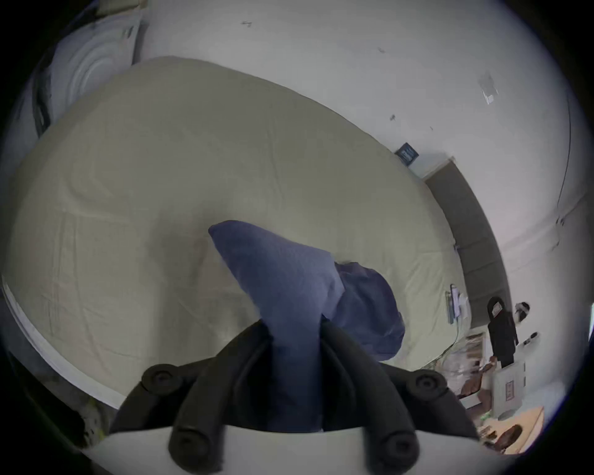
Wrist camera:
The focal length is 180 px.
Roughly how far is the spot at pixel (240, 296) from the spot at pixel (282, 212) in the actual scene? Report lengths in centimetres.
15.3
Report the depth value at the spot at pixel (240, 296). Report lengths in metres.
0.210
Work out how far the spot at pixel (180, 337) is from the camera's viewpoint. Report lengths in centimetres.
15.4
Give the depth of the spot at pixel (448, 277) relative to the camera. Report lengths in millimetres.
606
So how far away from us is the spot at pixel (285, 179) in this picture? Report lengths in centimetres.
33.5
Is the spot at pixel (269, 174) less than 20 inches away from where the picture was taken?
yep
